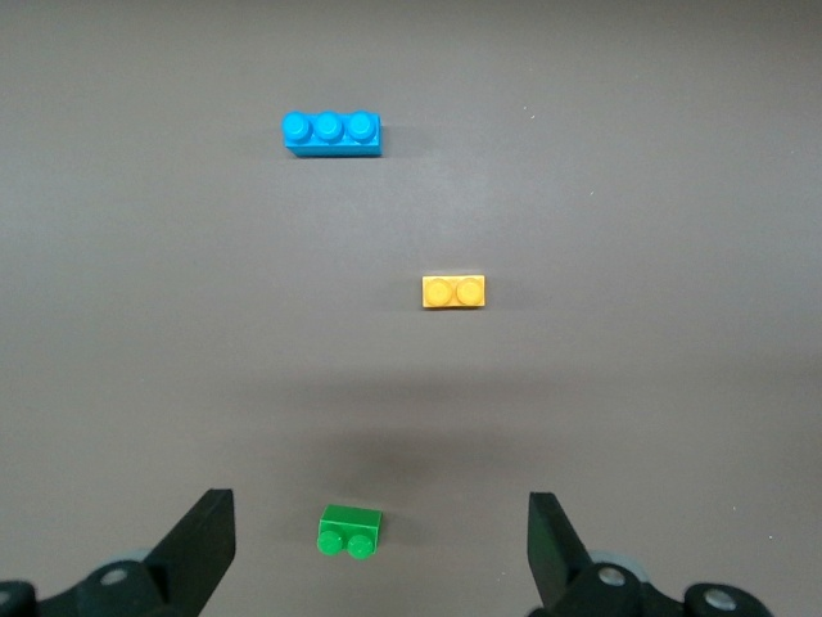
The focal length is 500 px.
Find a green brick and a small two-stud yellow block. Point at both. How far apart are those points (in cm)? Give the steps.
Green brick: at (349, 530), depth ≈ 52.4 cm
Small two-stud yellow block: at (443, 292), depth ≈ 50.1 cm
Offset across the image ≈ 26.8 cm
Depth offset = 52.4 − 50.1 = 2.3 cm
Distance = √(offset across the image² + depth offset²) = √(26.8² + 2.3²) = 26.9 cm
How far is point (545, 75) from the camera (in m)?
0.52
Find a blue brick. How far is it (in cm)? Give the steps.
Location: (326, 134)
Opposite edges: (284, 133), (380, 133)
Apparent size = 380 − 284 = 96 px
Actual size ≈ 9.4 cm
Distance from the camera = focal length × actual size ÷ apparent size = 500 × 9.4 ÷ 96 = 49.0 cm
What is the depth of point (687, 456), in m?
0.55
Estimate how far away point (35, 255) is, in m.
0.55
